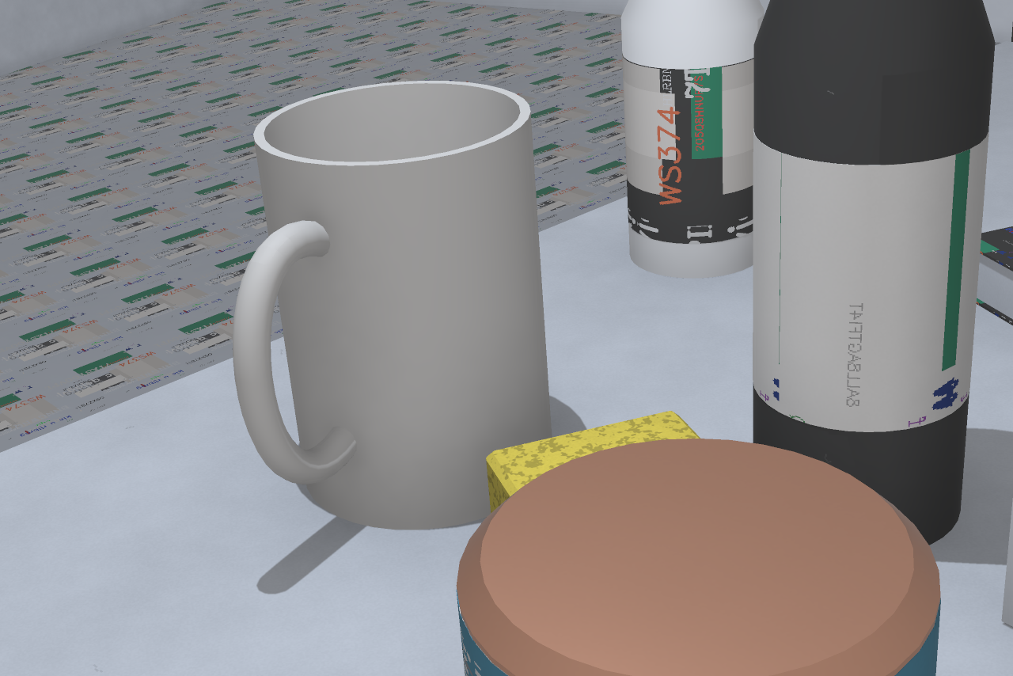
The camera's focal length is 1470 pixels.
In this picture, how far from the camera is the mug at pixel (396, 298), in inches? Answer: 16.0 inches.
Which is the far one, the spot at (271, 245) or the spot at (991, 13)? Answer: The spot at (991, 13).
From the camera, how far is the spot at (849, 185), in inches? Answer: 14.3 inches.
Tell me: the spot at (306, 361) or the spot at (830, 229), which is nearer the camera? Answer: The spot at (830, 229).
depth of the spot at (881, 244)
Use inches. Answer: 14.5 inches.
The spot at (878, 229) is how far from the camera, in inches? Answer: 14.5 inches.
If you measured straight from the mug at pixel (396, 298) to the spot at (991, 13) with a ruler, what would you get, in inches? Answer: 134.0 inches.
